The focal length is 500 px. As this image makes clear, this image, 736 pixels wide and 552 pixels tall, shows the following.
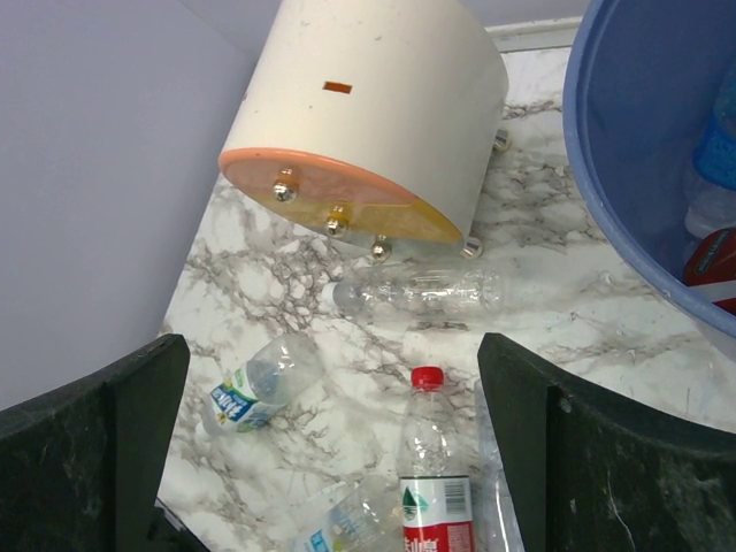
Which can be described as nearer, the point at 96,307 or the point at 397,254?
the point at 397,254

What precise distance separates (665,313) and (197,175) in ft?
2.505

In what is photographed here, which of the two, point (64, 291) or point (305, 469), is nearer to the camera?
point (305, 469)

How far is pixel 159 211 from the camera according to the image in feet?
2.805

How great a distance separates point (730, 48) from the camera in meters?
0.273

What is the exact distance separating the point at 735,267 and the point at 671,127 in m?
0.091

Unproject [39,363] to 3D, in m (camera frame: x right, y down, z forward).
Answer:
(-0.511, 0.137, 0.753)

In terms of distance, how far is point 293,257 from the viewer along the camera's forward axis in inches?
27.77

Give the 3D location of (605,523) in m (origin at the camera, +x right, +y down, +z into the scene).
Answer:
(0.037, 0.039, 0.078)

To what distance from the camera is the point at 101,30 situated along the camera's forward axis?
0.735 metres

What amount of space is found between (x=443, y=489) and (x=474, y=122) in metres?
0.318

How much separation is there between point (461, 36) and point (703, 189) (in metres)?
0.212

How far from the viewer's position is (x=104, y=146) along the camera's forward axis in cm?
76.8

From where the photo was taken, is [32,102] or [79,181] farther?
[79,181]

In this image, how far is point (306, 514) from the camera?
0.569m

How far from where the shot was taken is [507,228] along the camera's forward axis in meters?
0.527

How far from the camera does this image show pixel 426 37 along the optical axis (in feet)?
1.268
